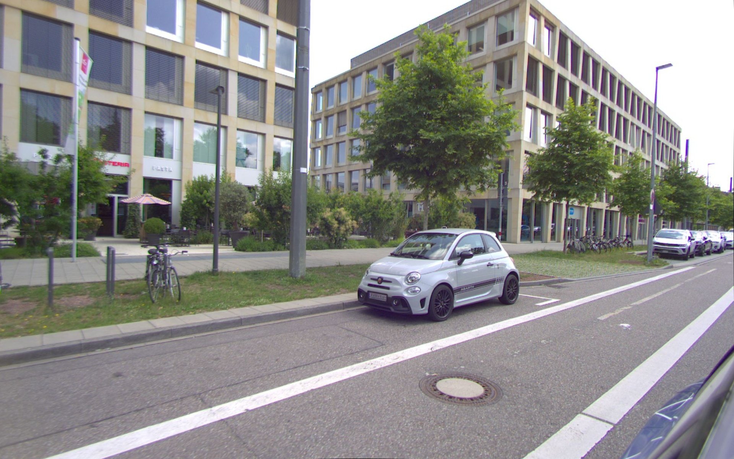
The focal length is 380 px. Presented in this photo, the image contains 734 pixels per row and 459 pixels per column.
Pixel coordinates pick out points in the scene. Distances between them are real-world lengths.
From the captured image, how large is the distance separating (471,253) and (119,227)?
22093 millimetres

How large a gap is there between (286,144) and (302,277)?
2095 cm

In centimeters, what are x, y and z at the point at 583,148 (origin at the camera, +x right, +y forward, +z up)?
(1170, 2005, 389)

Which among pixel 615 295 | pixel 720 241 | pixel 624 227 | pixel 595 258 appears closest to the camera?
pixel 615 295

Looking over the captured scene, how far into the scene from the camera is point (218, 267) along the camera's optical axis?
10.3m

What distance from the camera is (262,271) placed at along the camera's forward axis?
33.9ft

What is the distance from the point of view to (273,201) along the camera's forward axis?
616 inches

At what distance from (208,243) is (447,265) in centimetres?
1695

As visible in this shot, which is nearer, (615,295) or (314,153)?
(615,295)

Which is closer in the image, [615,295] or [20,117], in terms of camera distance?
[615,295]

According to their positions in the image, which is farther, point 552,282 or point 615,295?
point 552,282

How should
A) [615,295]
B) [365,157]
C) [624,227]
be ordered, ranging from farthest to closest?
[624,227]
[365,157]
[615,295]

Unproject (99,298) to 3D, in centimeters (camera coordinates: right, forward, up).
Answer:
(-474, 686, -128)

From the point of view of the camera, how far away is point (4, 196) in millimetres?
11187

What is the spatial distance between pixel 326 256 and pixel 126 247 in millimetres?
8966

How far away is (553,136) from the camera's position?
812 inches

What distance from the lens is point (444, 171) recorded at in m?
12.2

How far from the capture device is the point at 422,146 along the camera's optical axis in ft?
39.3

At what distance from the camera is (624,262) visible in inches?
652

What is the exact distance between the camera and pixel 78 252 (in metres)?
11.9

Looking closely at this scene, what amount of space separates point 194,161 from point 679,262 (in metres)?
27.1

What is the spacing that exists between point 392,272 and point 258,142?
2322 cm

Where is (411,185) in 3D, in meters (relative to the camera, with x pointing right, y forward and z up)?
(1.64, 12.57, 1.25)
